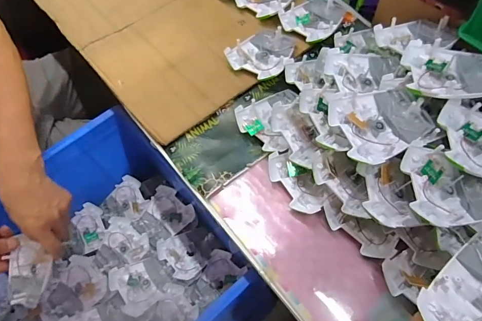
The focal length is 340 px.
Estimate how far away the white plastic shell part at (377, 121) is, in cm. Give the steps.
Edge pixels: (329, 125), (436, 125)
Physical span ≈ 12.8 cm
Span in pixels = 436 - 329 = 107 px
Depth = focal length · physical span / span in pixels = 340 · 12.8 / 107 = 40.7 cm
